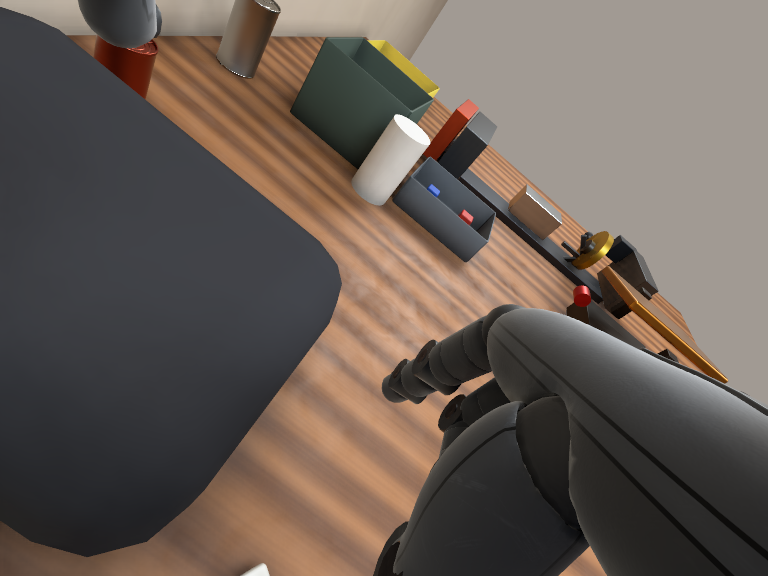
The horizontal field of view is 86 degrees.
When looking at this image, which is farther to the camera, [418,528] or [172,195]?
[172,195]

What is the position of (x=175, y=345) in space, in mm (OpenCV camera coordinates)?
(-107, 30, 210)

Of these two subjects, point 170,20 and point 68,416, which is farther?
point 170,20

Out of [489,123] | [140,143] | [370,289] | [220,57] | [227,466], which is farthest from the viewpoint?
[489,123]

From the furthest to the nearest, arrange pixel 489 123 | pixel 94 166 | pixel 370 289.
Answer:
pixel 489 123
pixel 370 289
pixel 94 166

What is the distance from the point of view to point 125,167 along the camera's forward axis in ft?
0.867

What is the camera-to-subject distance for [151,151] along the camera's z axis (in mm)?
287

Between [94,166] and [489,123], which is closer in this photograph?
[94,166]

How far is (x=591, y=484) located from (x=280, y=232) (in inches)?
11.04

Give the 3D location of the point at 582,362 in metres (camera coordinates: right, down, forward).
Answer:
(0.041, 0.015, 0.084)

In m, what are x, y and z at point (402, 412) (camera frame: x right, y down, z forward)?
(0.020, 0.135, 0.445)

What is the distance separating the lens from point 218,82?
2.147ft

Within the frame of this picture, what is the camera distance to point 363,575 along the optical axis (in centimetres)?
31.9

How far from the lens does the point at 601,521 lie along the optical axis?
0.061m

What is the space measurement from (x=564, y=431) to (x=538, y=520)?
0.016 m

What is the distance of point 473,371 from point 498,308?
2.7 centimetres

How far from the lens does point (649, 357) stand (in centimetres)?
8.3

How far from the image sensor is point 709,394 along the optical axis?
6.6cm

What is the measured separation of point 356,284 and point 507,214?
1.987ft

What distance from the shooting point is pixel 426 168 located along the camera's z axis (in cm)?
83.8

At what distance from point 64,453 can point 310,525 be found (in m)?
0.204

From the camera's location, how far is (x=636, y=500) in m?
0.057

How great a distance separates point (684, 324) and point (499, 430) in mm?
1698
